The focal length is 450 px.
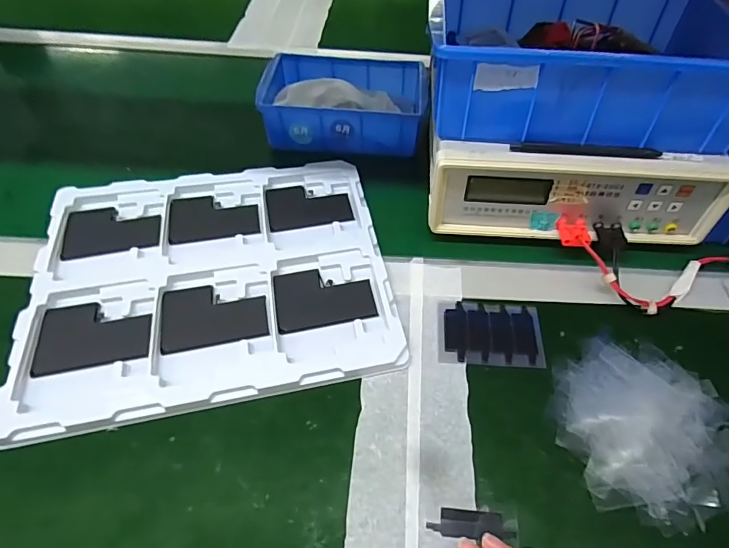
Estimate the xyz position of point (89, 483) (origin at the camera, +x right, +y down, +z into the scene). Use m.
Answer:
(-0.193, 0.149, 0.333)

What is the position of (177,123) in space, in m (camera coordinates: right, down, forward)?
(-0.253, -0.205, 0.662)

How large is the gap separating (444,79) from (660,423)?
1.090ft

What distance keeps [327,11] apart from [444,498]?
2.658ft

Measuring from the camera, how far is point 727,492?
0.304m

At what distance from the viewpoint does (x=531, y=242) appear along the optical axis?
46.5 centimetres

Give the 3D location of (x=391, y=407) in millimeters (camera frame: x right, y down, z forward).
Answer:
(23, 109, 364)

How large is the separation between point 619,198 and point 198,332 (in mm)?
410

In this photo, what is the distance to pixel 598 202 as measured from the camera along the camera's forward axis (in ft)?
1.413

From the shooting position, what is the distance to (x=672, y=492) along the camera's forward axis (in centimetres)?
30.9

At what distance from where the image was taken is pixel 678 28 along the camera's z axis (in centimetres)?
48.0

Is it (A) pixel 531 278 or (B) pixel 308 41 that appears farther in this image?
(B) pixel 308 41

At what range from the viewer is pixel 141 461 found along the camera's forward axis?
1.119 feet

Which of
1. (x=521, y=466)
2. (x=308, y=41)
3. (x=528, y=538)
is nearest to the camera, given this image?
(x=528, y=538)

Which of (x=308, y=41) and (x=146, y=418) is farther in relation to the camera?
(x=308, y=41)

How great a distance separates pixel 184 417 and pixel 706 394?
42.7 cm

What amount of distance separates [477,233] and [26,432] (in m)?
0.416

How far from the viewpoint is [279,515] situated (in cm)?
31.4

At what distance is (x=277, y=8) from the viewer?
82.9 centimetres

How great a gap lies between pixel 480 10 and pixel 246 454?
0.501 metres

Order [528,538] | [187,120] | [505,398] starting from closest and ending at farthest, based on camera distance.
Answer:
[528,538], [505,398], [187,120]

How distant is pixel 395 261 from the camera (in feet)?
1.530
